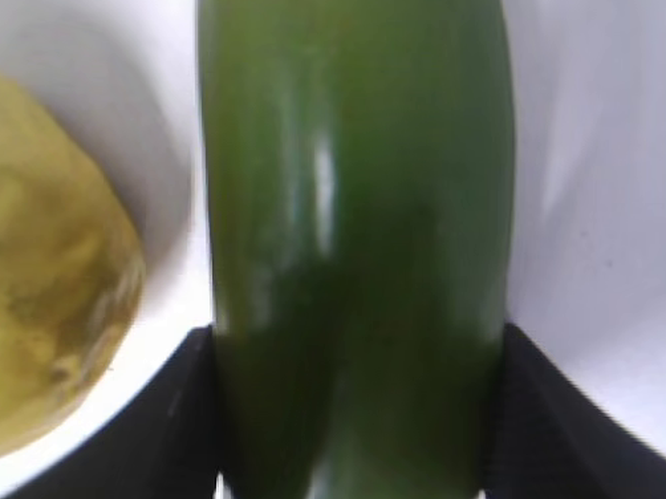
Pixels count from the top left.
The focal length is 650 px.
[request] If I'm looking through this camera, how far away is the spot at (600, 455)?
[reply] Around 7.6 cm.
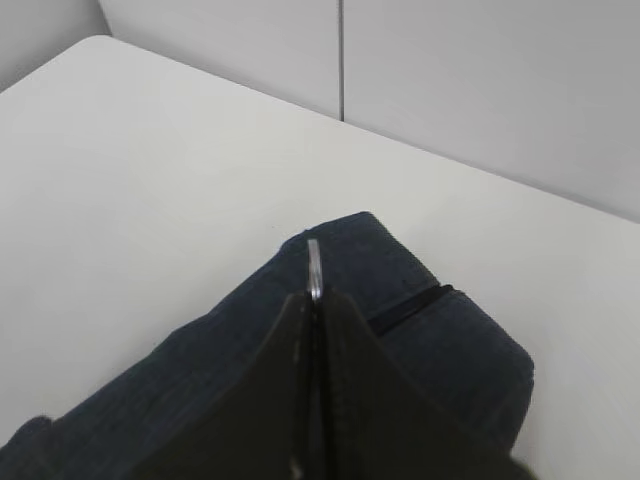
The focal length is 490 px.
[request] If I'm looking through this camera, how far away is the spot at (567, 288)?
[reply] Around 38.6 cm.
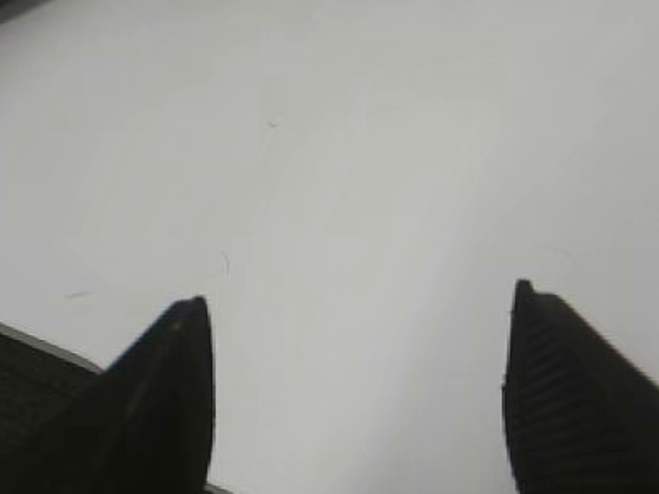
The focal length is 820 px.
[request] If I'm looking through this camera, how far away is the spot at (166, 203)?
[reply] Around 39.6 cm.
